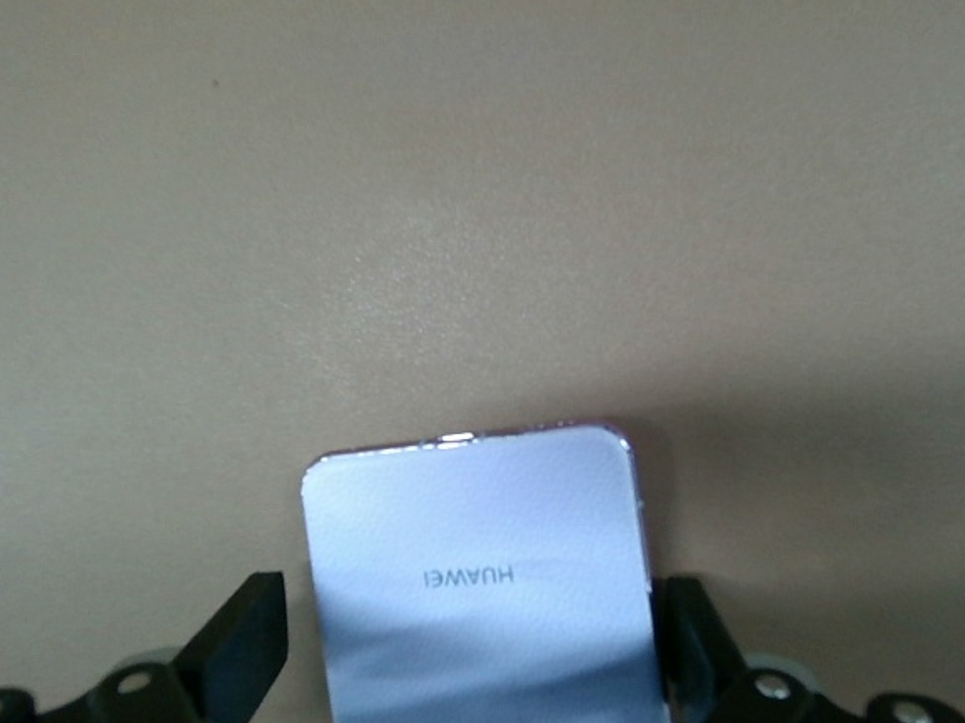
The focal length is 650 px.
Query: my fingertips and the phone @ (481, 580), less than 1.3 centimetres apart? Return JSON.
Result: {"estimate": false}
